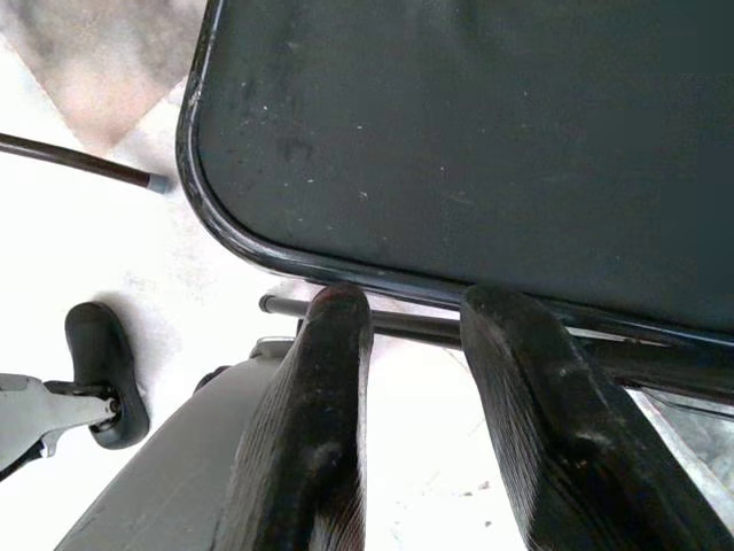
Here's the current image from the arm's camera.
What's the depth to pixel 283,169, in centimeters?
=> 22.7 centimeters
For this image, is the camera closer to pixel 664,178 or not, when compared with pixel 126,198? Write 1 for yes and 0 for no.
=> 1
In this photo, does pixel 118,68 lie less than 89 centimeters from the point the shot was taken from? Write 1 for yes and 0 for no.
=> 1
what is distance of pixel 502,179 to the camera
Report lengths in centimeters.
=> 23.0 centimeters
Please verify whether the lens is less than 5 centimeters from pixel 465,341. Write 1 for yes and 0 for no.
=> 0
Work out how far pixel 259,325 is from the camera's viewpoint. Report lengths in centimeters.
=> 64.3 centimeters
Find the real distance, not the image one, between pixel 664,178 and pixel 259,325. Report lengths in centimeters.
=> 52.3 centimeters
